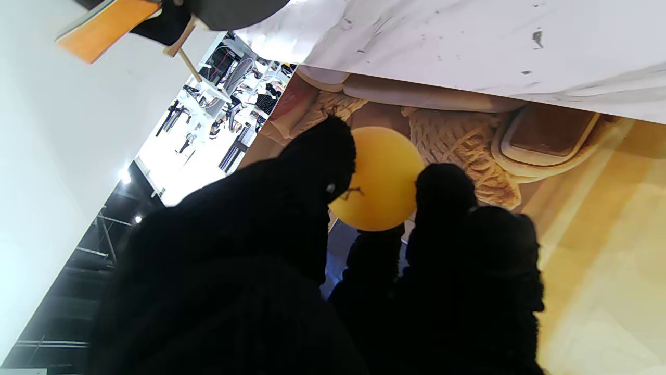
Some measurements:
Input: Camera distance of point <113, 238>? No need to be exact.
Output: roughly 399 centimeters
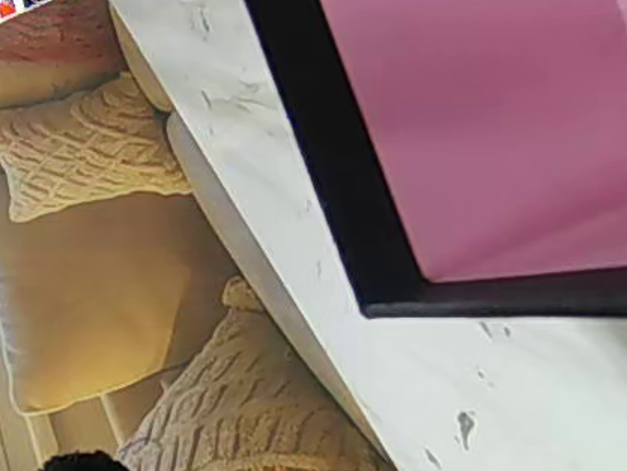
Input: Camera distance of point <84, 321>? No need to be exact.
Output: roughly 66 centimeters
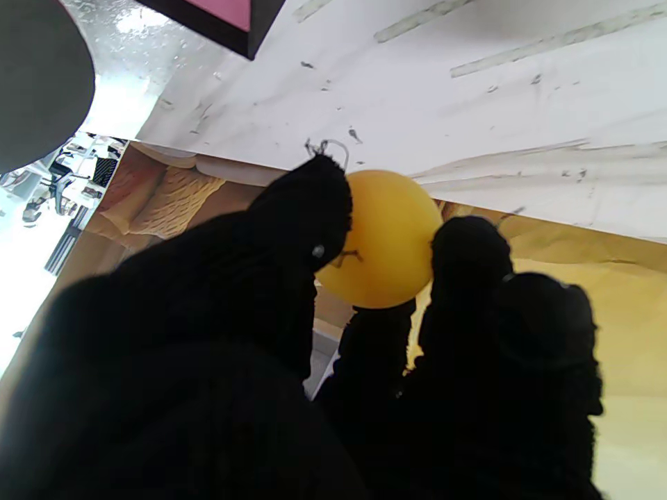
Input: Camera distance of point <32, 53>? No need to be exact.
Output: roughly 21 centimeters
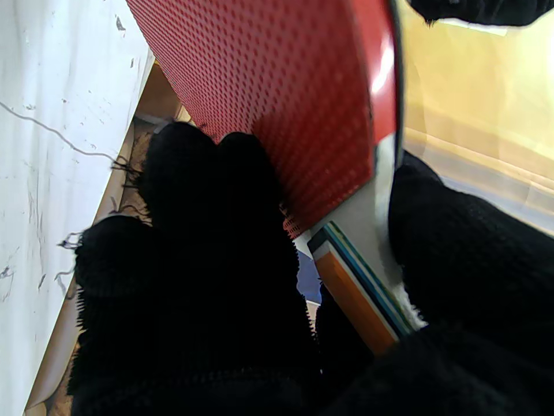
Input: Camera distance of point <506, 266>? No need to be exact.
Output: roughly 6 centimeters
